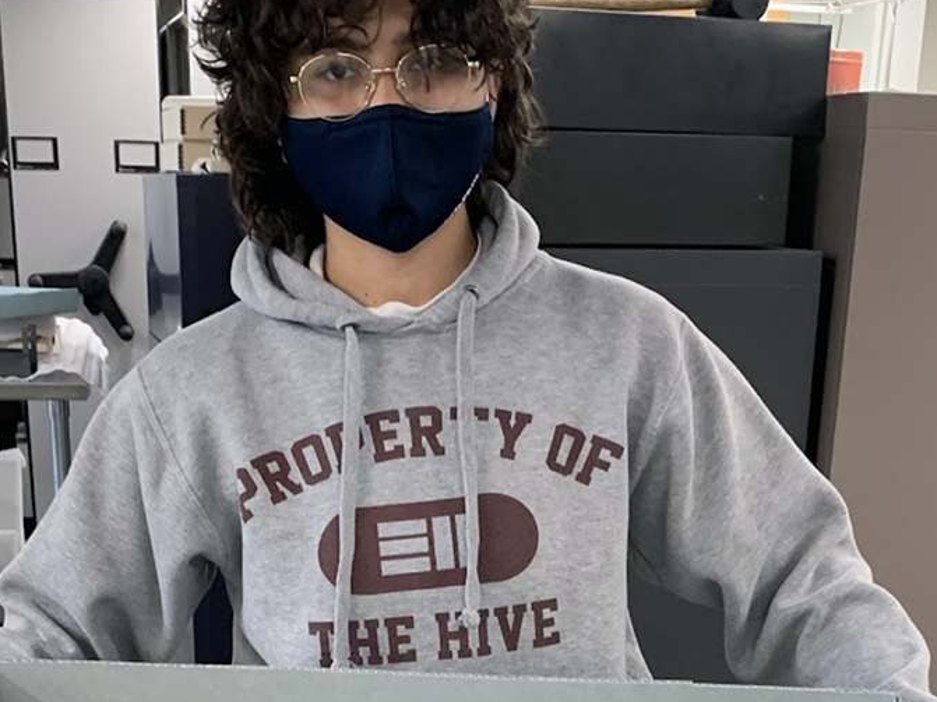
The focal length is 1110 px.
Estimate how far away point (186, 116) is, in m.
2.609
